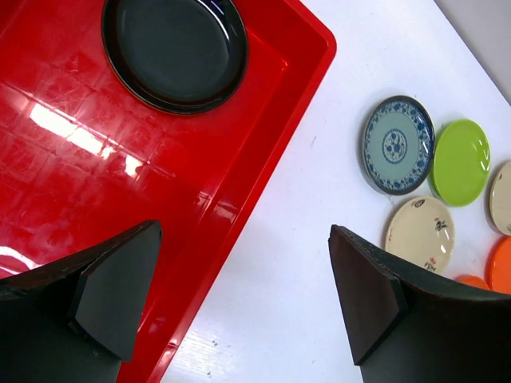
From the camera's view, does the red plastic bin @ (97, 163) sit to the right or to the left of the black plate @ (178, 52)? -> left
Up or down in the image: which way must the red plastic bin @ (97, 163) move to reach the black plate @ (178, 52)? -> up
